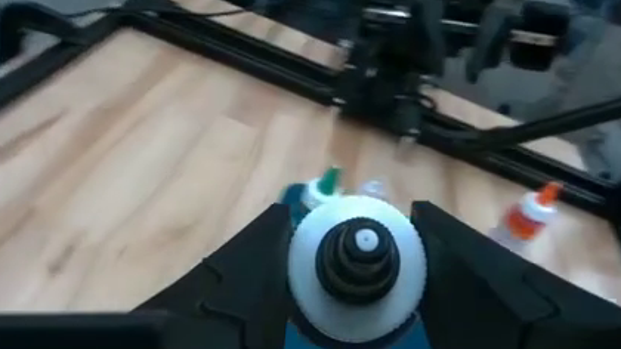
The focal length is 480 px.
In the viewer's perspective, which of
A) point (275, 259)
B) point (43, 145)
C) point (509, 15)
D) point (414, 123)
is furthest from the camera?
point (414, 123)

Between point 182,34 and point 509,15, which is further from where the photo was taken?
point 182,34

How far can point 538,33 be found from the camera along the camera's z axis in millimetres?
430

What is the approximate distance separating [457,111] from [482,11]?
0.35 metres

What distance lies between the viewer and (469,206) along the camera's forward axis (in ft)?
1.99

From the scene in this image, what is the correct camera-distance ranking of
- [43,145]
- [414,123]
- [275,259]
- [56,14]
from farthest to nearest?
[414,123] → [56,14] → [43,145] → [275,259]

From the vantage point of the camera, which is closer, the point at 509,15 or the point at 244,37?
the point at 509,15

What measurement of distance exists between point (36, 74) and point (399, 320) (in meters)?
0.53

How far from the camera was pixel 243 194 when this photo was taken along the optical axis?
48.9 cm

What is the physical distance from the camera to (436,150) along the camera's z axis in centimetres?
66.9

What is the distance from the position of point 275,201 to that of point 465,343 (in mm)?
424

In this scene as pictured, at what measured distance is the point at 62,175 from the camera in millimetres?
430

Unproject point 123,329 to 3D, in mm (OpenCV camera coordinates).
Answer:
(-14, 11, 36)

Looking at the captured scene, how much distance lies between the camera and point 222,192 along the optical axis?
48.1 centimetres

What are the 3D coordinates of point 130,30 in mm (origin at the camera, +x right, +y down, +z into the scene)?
(-241, -194, 632)

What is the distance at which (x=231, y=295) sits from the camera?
66mm

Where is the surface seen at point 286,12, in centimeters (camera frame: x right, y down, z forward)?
(-13.1, -87.6, 254.1)

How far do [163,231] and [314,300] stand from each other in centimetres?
35.8

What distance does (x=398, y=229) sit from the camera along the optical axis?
94 millimetres

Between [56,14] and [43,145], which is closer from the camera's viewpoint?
[43,145]

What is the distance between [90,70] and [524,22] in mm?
465

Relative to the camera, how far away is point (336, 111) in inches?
25.79

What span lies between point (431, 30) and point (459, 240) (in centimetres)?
36.3
